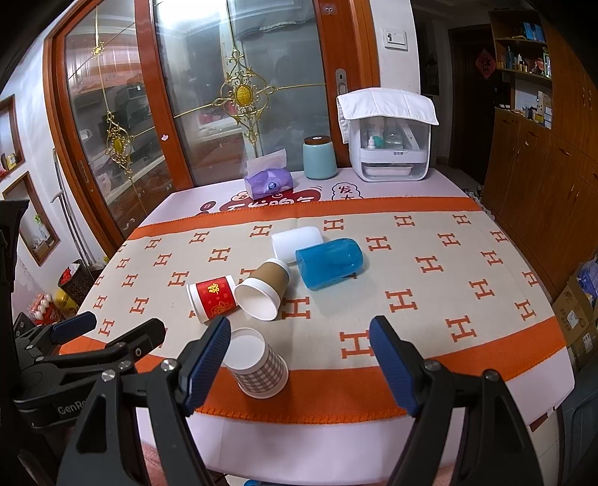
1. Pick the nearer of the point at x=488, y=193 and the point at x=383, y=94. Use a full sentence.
Of the point at x=488, y=193 and the point at x=383, y=94, the camera is closer to the point at x=383, y=94.
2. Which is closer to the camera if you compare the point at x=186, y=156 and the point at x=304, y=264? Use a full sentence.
From the camera's viewpoint, the closer of the point at x=186, y=156 and the point at x=304, y=264 is the point at x=304, y=264.
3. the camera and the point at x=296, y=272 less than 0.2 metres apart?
No.
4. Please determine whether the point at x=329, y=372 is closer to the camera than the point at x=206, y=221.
Yes.
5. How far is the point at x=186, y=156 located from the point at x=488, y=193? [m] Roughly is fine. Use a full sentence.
The point at x=488, y=193 lies at a distance from the point at x=186, y=156 of about 2.44 metres.
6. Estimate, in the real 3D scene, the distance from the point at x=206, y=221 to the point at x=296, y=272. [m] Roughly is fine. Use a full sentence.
The distance from the point at x=206, y=221 to the point at x=296, y=272 is 0.36 metres.
